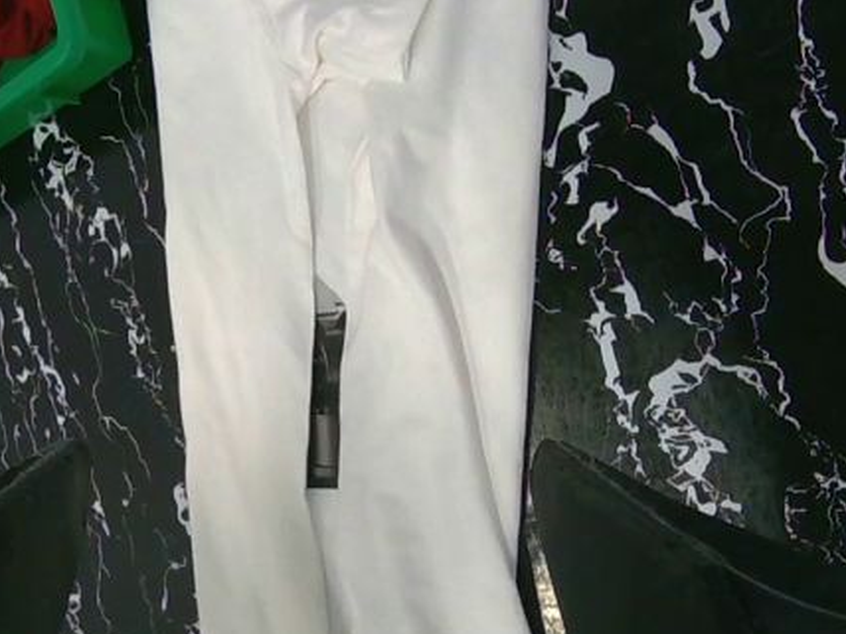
### Looking at the image, is the white cloth @ (346, 18) situated on the gripper's left or right?
Right

### After going 49 centimetres forward, am I still short of the white cloth @ (346, 18)? (yes/no)
No

